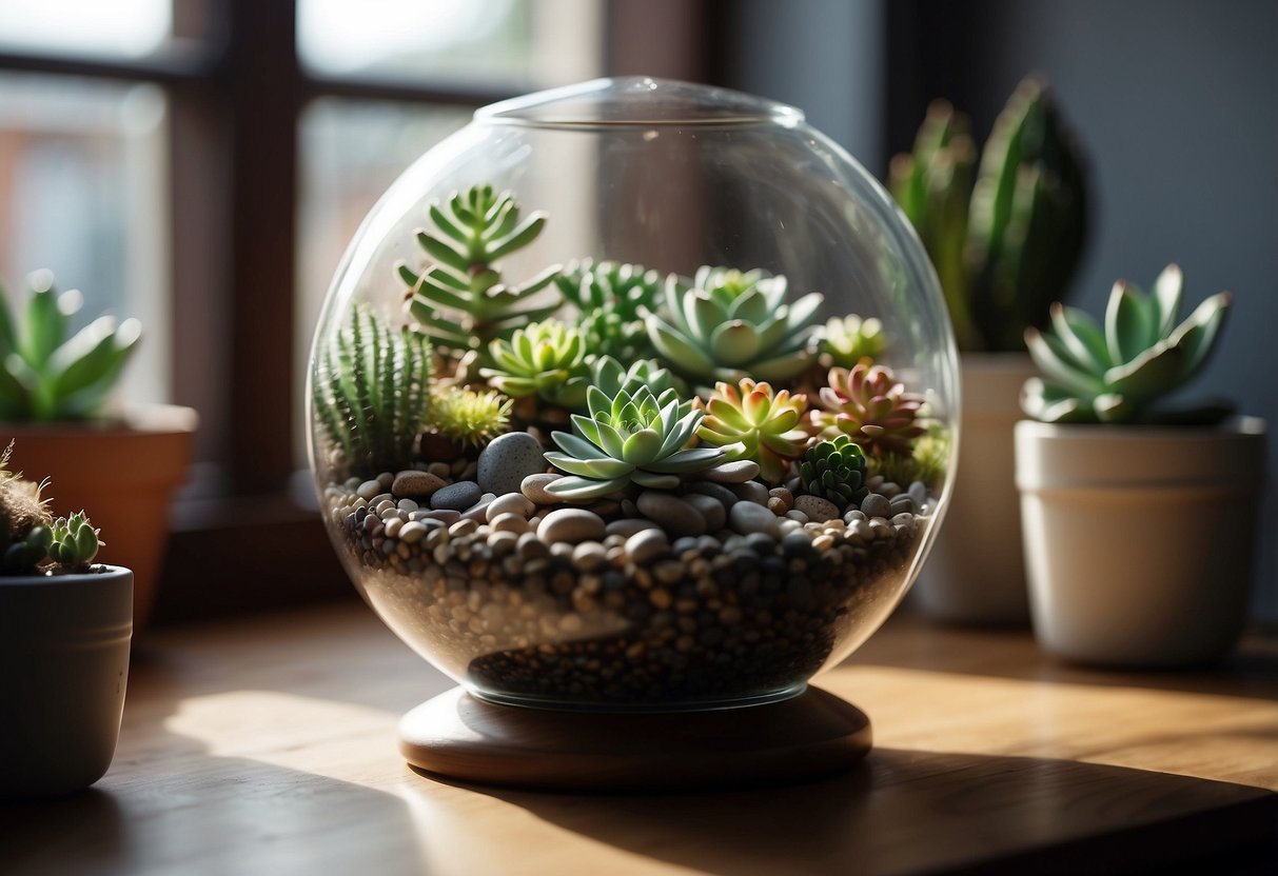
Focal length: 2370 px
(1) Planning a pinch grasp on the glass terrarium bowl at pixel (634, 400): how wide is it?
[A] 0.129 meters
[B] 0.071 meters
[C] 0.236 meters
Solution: C
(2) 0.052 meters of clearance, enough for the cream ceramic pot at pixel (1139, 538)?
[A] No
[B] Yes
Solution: A
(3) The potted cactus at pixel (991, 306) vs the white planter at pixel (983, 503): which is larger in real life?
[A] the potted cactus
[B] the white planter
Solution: A
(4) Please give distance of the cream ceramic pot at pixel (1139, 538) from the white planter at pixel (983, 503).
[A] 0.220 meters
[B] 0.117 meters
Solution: B
